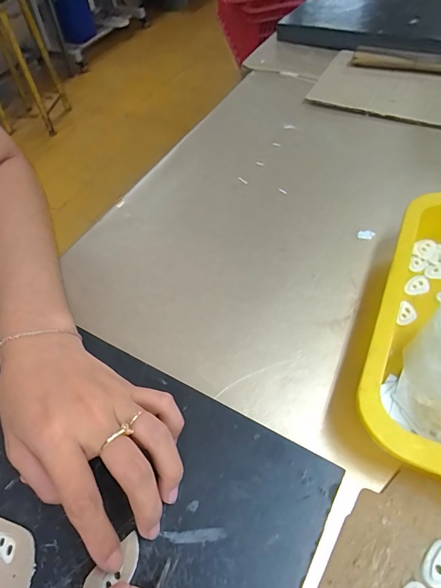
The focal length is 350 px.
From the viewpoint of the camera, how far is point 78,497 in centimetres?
16.4

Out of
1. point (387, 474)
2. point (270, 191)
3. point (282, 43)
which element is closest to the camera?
point (387, 474)

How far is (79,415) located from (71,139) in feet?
6.736

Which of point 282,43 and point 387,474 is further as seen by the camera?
point 282,43

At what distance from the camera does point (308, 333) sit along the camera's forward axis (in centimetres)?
31.2

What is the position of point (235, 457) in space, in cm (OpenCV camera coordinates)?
(0.9, 10.8, 22.1)

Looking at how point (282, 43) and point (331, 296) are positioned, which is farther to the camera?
point (282, 43)

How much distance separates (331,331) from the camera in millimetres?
313

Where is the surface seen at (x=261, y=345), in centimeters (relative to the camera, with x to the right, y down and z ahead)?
(3.3, 4.7, 30.1)

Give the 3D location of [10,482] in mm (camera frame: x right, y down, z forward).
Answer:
(-140, 126, 209)

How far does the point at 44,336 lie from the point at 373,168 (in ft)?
1.389

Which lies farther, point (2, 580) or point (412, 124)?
point (412, 124)

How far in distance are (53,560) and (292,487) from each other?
15.0 cm

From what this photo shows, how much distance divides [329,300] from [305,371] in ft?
0.255

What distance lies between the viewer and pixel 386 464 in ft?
0.786

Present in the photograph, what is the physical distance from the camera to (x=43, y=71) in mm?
2352

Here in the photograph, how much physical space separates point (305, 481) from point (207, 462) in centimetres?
6.2

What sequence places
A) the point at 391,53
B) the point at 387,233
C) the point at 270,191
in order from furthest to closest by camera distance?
the point at 391,53, the point at 270,191, the point at 387,233

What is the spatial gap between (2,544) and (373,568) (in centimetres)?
22.0

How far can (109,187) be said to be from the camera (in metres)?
1.915

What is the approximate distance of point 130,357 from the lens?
0.270m

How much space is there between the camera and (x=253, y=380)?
27.9 centimetres

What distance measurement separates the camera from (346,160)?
47.2 centimetres
